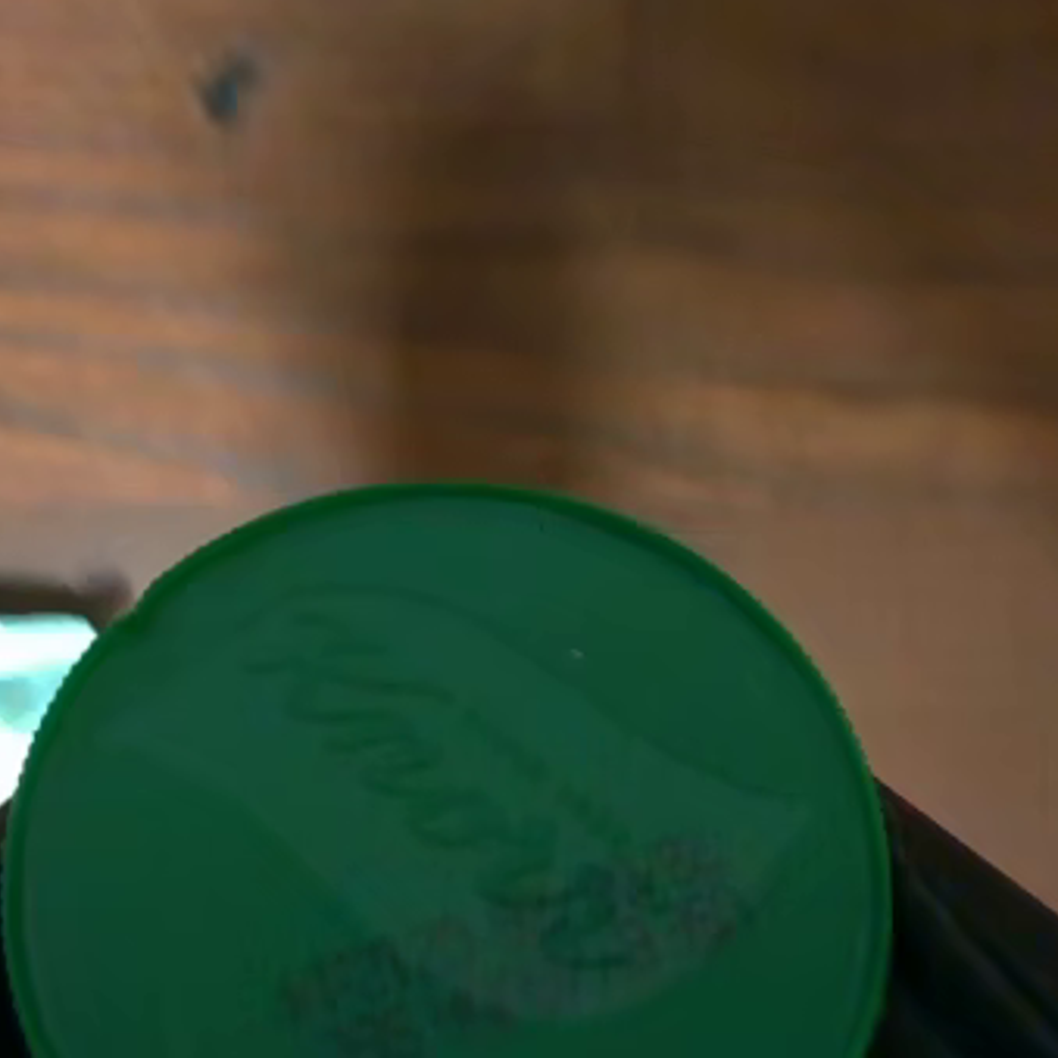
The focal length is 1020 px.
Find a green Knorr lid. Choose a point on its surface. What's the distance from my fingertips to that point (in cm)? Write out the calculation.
Where the fingertips would meet: pixel (425, 863), depth ≈ 9.5 cm
Green Knorr lid: pixel (447, 806), depth ≈ 6.5 cm
Forward = object depth - fingertip depth = 6.5 - 9.5 = -3.0 cm
Right of the fingertips ≈ 0.1 cm
Down from the fingertips ≈ -1.5 cm
Straight-line distance = sqrt(forward^2 + right^2 + down^2) = sqrt((-3.0)^2 + 0.1^2 + (-1.5)^2) = 3.4 cm
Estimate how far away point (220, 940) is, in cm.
6.1
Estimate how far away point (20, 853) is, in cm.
6.3
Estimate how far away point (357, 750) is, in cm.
6.6
